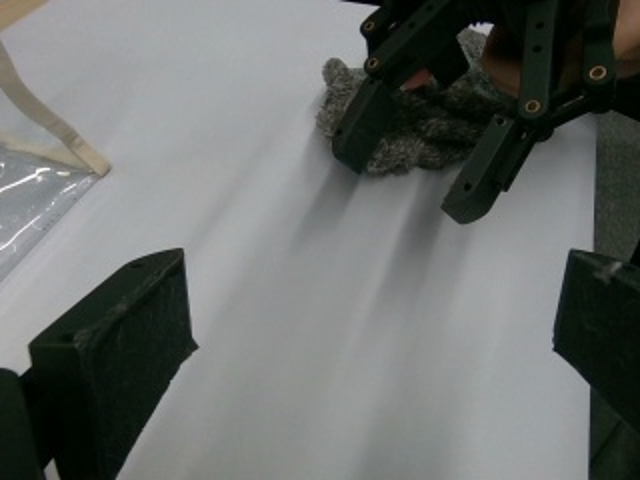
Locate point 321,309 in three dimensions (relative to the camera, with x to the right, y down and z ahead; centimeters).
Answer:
(0.1, 3.6, 22.7)

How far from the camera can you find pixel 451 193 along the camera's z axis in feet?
0.530

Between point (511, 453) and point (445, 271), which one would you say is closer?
point (511, 453)

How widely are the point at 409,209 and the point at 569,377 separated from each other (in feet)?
0.401

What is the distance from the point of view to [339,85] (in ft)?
0.960

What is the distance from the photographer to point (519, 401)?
195 mm

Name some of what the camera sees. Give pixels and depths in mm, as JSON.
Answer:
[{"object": "grey knitted cloth", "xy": [411, 125], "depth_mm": 287}]

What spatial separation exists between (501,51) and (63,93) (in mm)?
314

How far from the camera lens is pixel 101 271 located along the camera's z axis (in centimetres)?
24.4

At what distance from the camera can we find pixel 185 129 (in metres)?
0.309

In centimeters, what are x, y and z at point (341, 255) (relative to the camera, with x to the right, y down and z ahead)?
(1.2, 0.8, 24.6)

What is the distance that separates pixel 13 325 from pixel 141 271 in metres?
0.192

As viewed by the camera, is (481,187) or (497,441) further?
(497,441)

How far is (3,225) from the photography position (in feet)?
0.870

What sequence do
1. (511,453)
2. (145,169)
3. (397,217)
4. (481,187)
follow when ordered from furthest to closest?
1. (145,169)
2. (397,217)
3. (511,453)
4. (481,187)

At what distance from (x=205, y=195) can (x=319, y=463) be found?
168 millimetres

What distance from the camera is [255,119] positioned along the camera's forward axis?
31.3cm

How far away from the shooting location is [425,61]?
7.79 inches
